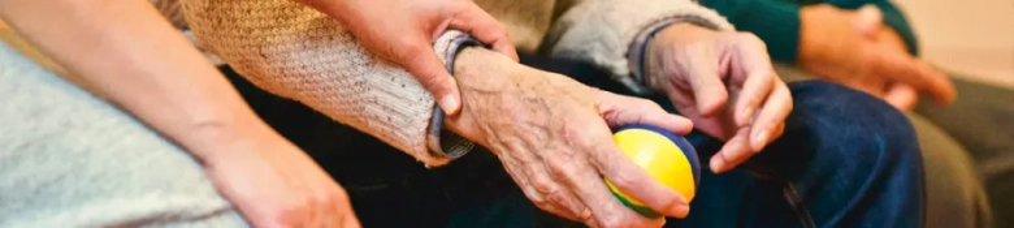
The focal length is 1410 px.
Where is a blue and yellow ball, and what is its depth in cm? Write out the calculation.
Location: (658, 162)
Edges: (618, 128), (694, 192)
Size in the image = sqrt((694 - 618)**2 + (192 - 128)**2) = 99 px
Real size ~ 6.3 cm
Distance = focal length * real size / size in the image = 1410 * 6.3 / 99 = 89.7 cm
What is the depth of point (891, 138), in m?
0.970
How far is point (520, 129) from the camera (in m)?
0.922
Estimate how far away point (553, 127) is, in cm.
90.2
